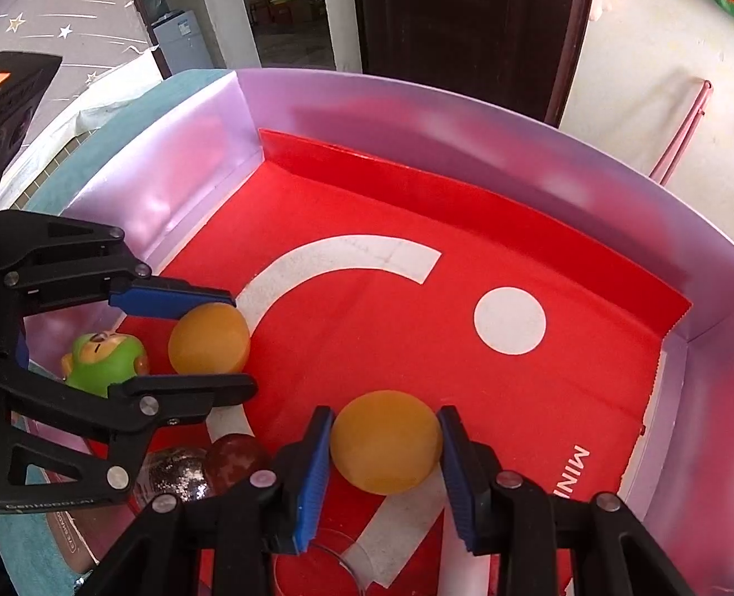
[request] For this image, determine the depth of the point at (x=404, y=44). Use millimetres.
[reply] It's roughly 845 mm from the lens.
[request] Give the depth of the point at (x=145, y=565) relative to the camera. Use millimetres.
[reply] Depth: 43 mm.
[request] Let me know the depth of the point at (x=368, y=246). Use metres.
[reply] Roughly 0.164 m from the viewpoint.
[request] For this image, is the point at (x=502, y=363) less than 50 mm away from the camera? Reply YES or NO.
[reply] NO
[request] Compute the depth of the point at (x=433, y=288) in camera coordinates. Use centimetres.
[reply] 14.9 cm.
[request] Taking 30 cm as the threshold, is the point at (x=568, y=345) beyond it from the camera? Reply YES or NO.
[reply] NO
